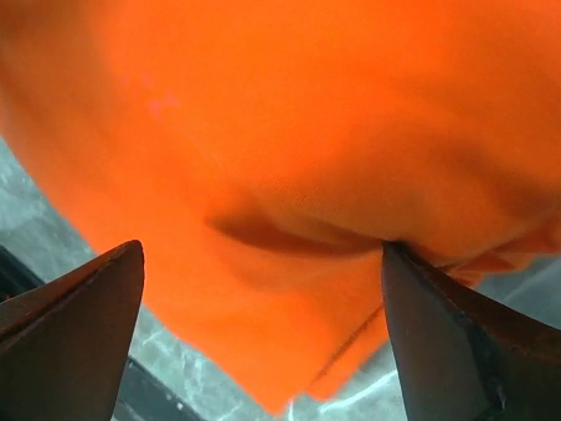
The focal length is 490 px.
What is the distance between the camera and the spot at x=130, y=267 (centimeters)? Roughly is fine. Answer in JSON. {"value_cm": 14}
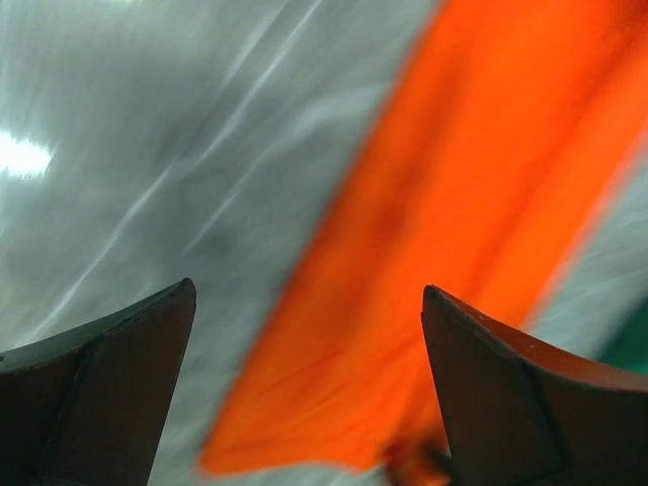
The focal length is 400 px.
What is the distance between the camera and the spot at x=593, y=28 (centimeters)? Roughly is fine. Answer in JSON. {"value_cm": 21}
